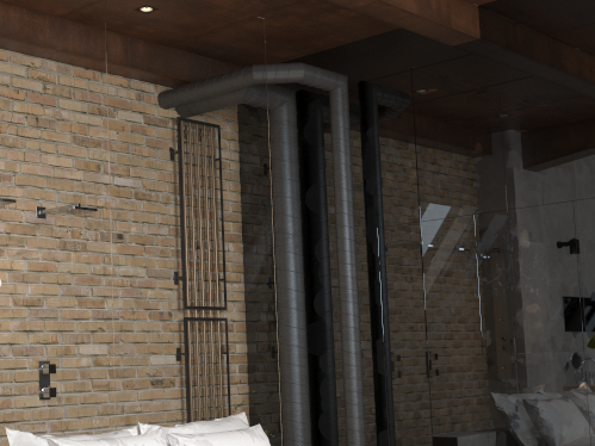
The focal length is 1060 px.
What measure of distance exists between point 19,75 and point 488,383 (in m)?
3.51

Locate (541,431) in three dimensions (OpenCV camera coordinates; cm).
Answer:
(148, 127, 662)

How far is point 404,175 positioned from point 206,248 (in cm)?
169

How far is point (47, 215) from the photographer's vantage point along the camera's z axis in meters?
5.45

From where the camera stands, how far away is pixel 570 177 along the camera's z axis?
6647mm

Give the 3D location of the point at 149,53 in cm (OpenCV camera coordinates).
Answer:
(-87, -100, 620)

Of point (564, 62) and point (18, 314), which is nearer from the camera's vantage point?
point (18, 314)

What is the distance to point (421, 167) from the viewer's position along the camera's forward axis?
730 cm

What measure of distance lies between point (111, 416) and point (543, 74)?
134 inches

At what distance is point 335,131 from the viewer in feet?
24.5

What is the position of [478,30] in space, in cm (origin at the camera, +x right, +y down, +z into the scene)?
(117, -125, 710)

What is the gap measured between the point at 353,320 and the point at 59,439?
2917 millimetres

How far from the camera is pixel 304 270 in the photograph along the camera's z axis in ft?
25.8

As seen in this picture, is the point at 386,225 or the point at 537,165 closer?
the point at 537,165

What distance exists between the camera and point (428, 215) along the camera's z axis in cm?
724

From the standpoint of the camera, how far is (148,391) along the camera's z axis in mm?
5866

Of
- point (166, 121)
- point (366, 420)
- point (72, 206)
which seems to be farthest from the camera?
point (366, 420)

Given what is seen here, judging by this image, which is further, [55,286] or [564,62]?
[564,62]

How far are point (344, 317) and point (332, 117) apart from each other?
55.2 inches

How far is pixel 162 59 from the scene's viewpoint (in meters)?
6.28

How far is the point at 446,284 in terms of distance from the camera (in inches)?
280

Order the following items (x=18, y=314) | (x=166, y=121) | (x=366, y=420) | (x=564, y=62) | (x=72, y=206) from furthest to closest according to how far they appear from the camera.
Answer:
(x=366, y=420), (x=564, y=62), (x=166, y=121), (x=72, y=206), (x=18, y=314)

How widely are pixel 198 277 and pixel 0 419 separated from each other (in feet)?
5.38
